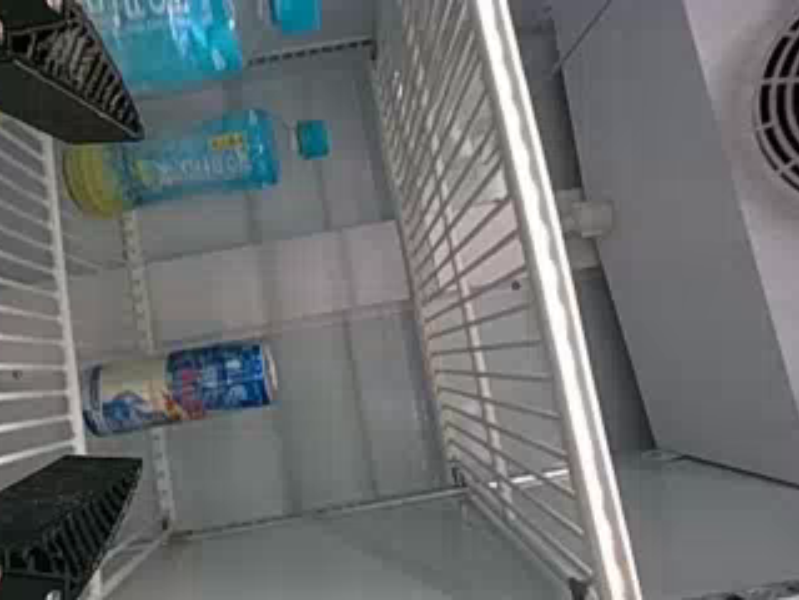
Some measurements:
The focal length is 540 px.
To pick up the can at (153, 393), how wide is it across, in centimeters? That'd be about 4.8 cm.
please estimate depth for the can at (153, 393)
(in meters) Close to 0.375 m.
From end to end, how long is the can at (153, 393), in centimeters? Approximately 13.3 cm.
